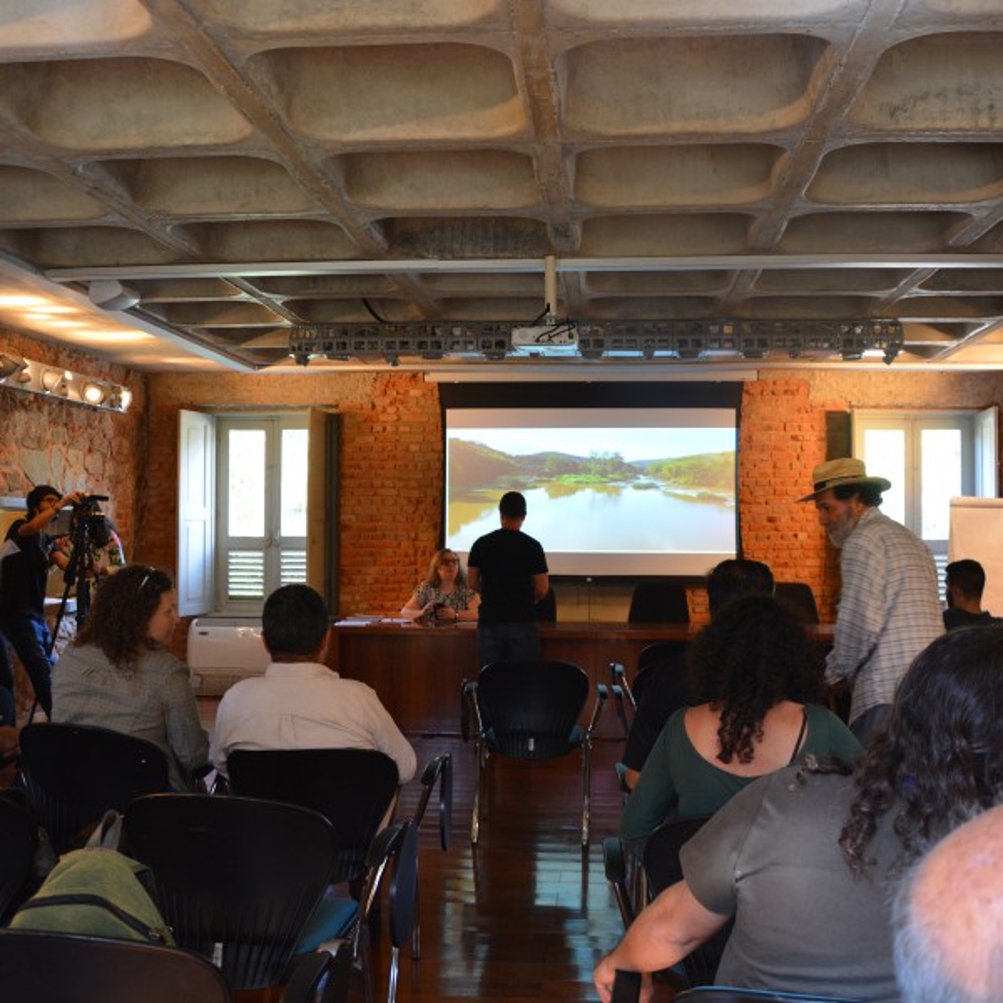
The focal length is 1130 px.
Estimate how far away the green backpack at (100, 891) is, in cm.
152.3
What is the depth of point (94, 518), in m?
6.590
